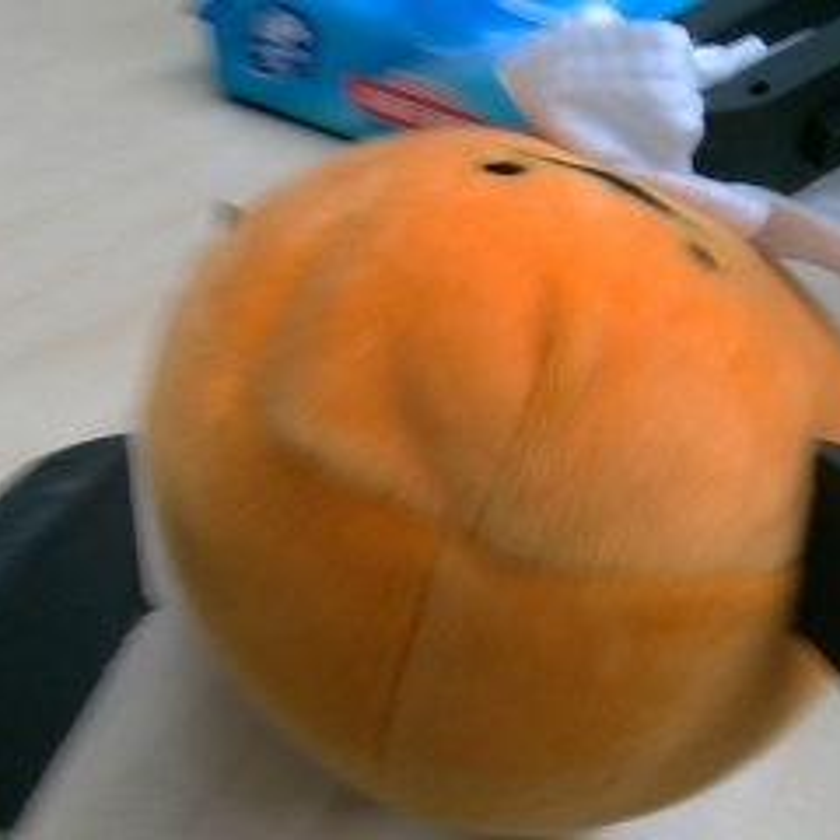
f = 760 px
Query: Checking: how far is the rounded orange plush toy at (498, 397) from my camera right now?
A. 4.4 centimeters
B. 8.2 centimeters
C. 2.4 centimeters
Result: B.
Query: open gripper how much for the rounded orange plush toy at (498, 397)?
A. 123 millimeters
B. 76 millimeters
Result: B.
